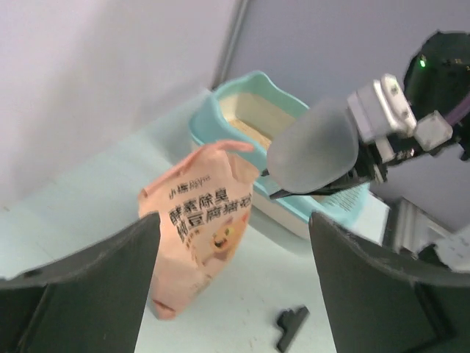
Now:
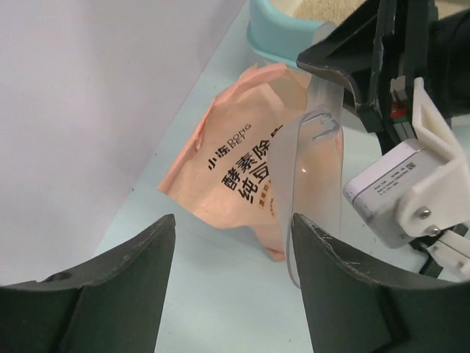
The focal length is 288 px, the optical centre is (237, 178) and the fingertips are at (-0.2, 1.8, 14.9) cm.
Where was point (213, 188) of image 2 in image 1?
[163, 215]
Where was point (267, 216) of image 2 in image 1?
[189, 259]
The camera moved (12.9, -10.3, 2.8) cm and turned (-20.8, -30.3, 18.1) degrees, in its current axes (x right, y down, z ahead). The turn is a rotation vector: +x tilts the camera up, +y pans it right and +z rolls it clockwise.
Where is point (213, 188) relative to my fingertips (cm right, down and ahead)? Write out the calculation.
In image 1: (163, 215)
Lens distortion: small
With the camera's turn undone = (163, 215) rotated by (20.8, 30.3, -18.1) degrees = (316, 105)
Disparity in x = 316 - 213 = 103 px
Pixels from centre = 316 - 237 = 79 px
Depth = (focal length · move right - pixels from centre · move ahead) / disparity = (288 · 12.9 - 79 · 2.8) / 103 = (3715.2 - 221.2) / 103 = 3494 / 103 = 33.9 cm
Right of the camera = (x - centre x) · depth / focal length = (213 - 237) · 33.9 / 288 = -2.8 cm
Down from the camera = (y - centre y) · depth / focal length = (188 - 178) · 33.9 / 288 = 1.2 cm
Offset = (right, down, depth) - fingertips = (-2.8, 1.2, 33.9) - (-0.2, 1.8, 14.9) = (-2.6, -0.6, 19.0) cm
Is that point where the fingertips would close? no
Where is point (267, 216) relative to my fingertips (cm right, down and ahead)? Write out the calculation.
In image 1: (189, 259)
Lens distortion: small
With the camera's turn undone = (189, 259) rotated by (20.8, 30.3, -18.1) degrees = (357, 139)
Disparity in x = 357 - 267 = 90 px
Pixels from centre = 357 - 237 = 120 px
Depth = (focal length · move right - pixels from centre · move ahead) / disparity = (288 · 12.9 - 120 · 2.8) / 90 = (3715.2 - 336) / 90 = 3379.2 / 90 = 37.5 cm
Right of the camera = (x - centre x) · depth / focal length = (267 - 237) · 37.5 / 288 = 3.9 cm
Down from the camera = (y - centre y) · depth / focal length = (216 - 178) · 37.5 / 288 = 4.9 cm
Offset = (right, down, depth) - fingertips = (3.9, 4.9, 37.5) - (-0.2, 1.8, 14.9) = (4.1, 3.1, 22.6) cm
Is that point where the fingertips would close? no
